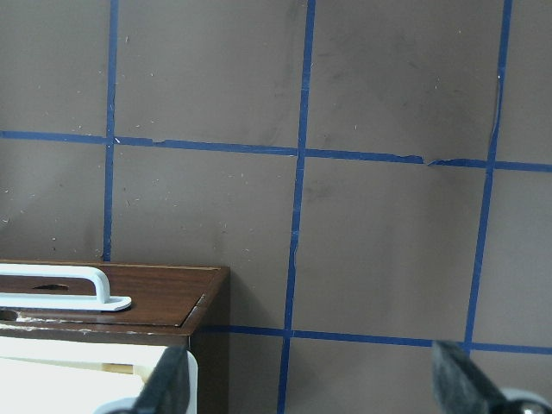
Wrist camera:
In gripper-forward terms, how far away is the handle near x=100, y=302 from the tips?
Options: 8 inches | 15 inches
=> 8 inches
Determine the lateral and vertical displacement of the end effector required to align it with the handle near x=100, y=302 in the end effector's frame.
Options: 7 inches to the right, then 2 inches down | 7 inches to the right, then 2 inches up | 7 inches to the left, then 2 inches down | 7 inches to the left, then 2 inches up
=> 7 inches to the left, then 2 inches down
